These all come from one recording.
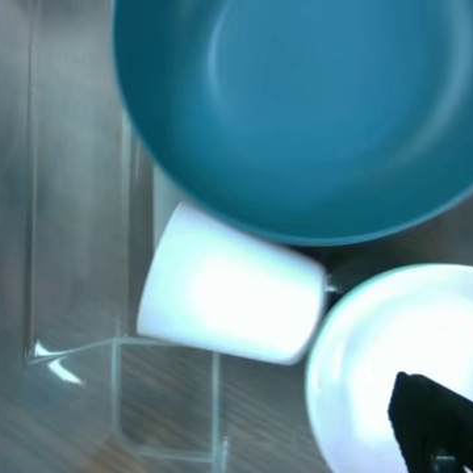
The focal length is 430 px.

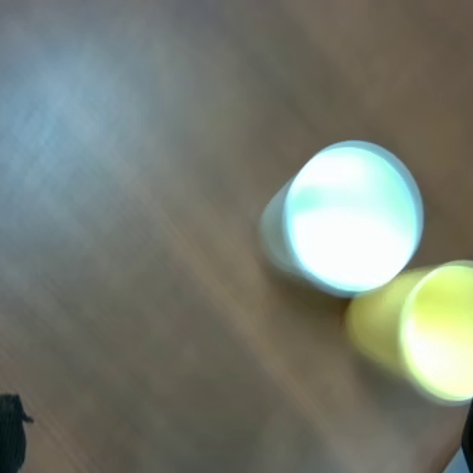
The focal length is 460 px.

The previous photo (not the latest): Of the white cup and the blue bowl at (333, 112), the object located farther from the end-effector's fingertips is the blue bowl.
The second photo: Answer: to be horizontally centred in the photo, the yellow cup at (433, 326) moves left.
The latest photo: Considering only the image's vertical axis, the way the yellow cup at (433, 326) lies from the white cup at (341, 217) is down.
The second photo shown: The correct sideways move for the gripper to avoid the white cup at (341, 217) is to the left.
